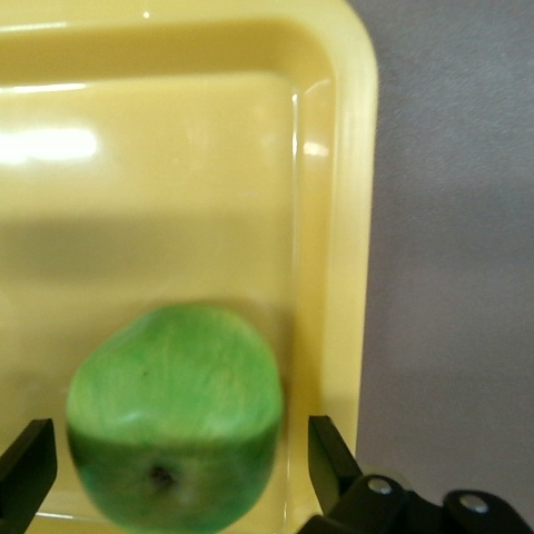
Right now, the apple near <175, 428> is 3.6 cm from the gripper tips.
